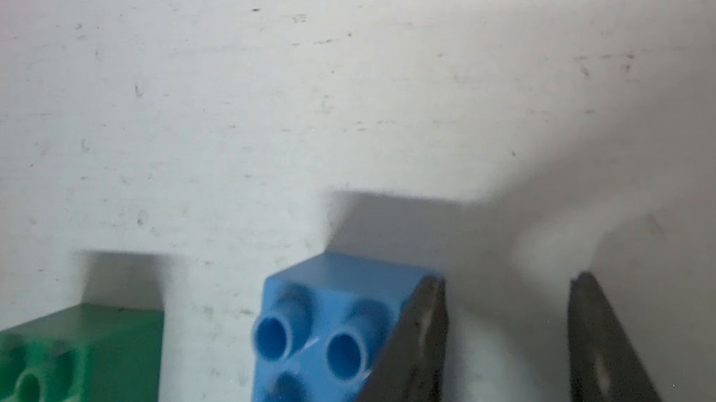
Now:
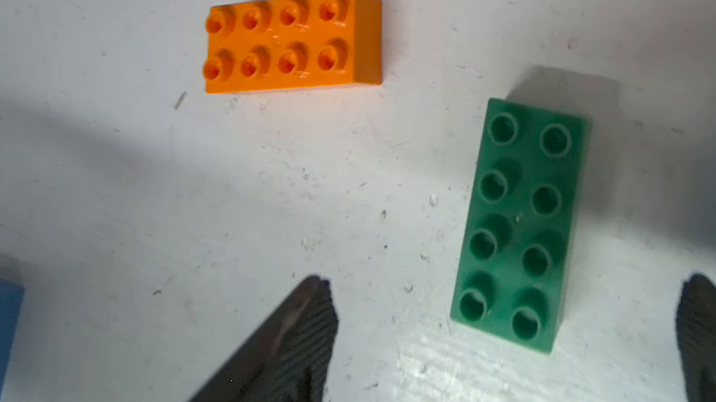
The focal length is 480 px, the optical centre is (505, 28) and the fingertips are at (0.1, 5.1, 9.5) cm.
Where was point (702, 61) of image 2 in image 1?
[266, 214]
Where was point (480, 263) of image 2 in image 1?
out of view
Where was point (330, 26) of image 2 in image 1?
out of view
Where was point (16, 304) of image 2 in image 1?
out of view
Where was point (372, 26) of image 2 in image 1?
out of view
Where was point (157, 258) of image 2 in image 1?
out of view
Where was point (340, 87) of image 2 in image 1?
out of view
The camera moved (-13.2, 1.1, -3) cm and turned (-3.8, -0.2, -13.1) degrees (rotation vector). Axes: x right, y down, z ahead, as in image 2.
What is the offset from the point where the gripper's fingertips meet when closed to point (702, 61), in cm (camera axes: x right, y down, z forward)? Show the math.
Match in image 1: (266, 214)
Lens distortion: small
Without the rotation = (266, 214) rotated by (3.8, 0.2, 13.1) degrees = (241, 121)
Disparity in x = 241 - 702 = -461 px
Pixels from centre = 241 - 505 = -264 px
Depth = (focal length * move right - pixels from centre * move ahead) / disparity = (480 * (-13.2) - (-264) * (-3)) / (-461) = (-6336 - 792) / (-461) = -7128 / (-461) = 15.5 cm
Right of the camera = (x - centre x) * depth / focal length = (702 - 505) * 15.5 / 480 = 6.4 cm
Down from the camera = (y - centre y) * depth / focal length = (61 - 28) * 15.5 / 480 = 1.1 cm
Offset = (right, down, depth) - fingertips = (6.4, 1.1, 15.5) - (0.1, 5.1, 9.5) = (6.3, -4.0, 6.0) cm
Between the fingers? no
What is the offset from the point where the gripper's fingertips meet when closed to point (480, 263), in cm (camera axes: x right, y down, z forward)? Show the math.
Match in image 1: out of view, so can't triangulate
Depth by eye: about 14.3 cm
Right of the camera: about -0.7 cm
Down from the camera: about 6.6 cm
Offset = (right, down, depth) - fingertips = (-0.7, 6.6, 14.3) - (0.1, 5.1, 9.5) = (-0.8, 1.5, 4.8) cm
Between the fingers? no
